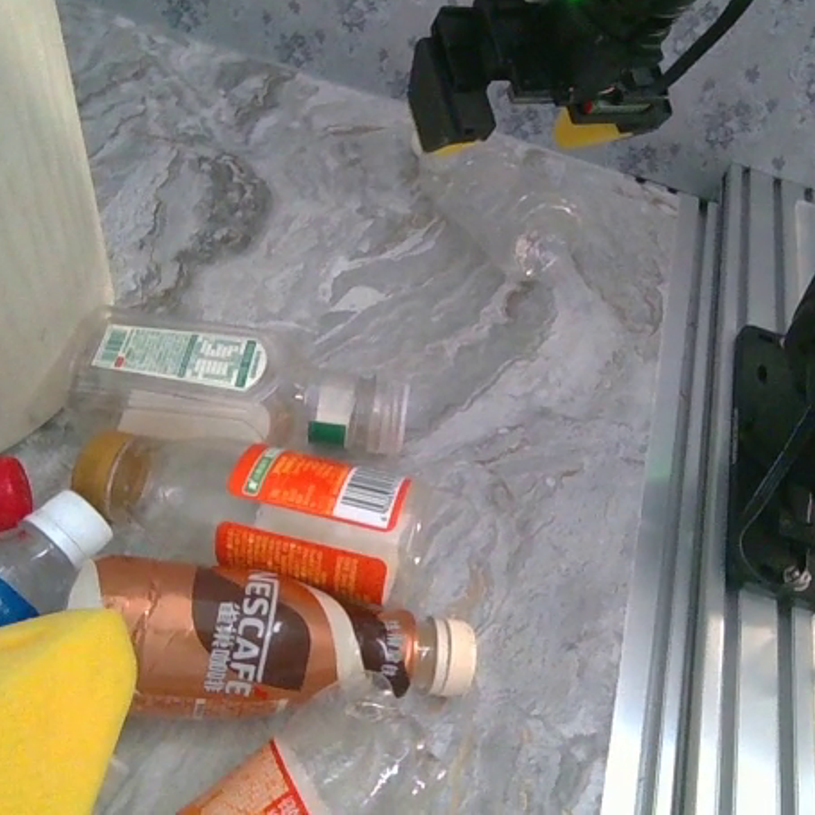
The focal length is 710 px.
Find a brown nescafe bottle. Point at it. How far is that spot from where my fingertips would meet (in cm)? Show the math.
Where the fingertips would meet: pixel (480, 650), depth ≈ 9.3 cm
Brown nescafe bottle: pixel (233, 643), depth ≈ 26.3 cm
Ahead = object depth − fingertip depth = 26.3 − 9.3 = 17.0 cm
Right of the fingertips ≈ -9.1 cm
Down from the fingertips ≈ 6.2 cm
Distance = √(ahead² + right² + down²) = √(17.0² + (-9.1)² + 6.2²) = 20.3 cm
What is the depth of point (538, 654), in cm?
33.9
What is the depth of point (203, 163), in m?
0.506
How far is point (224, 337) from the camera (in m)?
0.345
